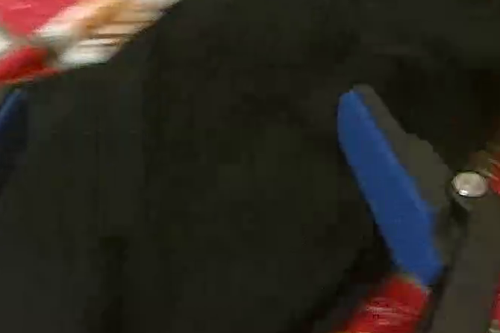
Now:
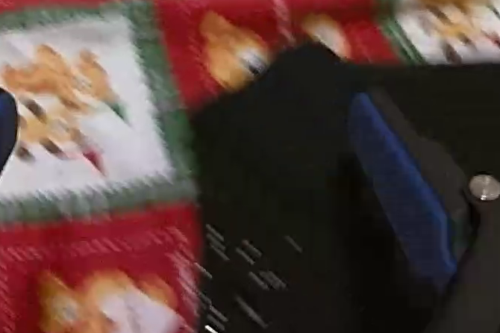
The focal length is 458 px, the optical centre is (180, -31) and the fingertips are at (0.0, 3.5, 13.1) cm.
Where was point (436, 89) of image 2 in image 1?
[78, 78]
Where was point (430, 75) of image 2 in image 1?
[74, 78]
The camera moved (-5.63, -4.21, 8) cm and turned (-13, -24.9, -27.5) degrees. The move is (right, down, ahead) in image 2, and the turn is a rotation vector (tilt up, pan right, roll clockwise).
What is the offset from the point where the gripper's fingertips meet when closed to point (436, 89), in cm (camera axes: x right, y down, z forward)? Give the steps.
Match in image 1: (78, 78)
Lens distortion: too large to triangulate
Depth by eye ≈ 13.7 cm
Right of the camera ≈ 8.8 cm
Down from the camera ≈ 4.2 cm
From the fingertips = (right, down, depth) - fingertips = (8.8, 4.2, 13.7) - (0.0, 3.5, 13.1) = (8.8, 0.7, 0.6) cm
Would closing now pinch that exact spot? no
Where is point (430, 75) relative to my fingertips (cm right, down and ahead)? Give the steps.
Match in image 1: (74, 78)
Lens distortion: too large to triangulate
Depth by eye ≈ 14.4 cm
Right of the camera ≈ 9.0 cm
Down from the camera ≈ 3.8 cm
From the fingertips = (right, down, depth) - fingertips = (9.0, 3.8, 14.4) - (0.0, 3.5, 13.1) = (9.0, 0.3, 1.3) cm
Would closing now pinch that exact spot? no
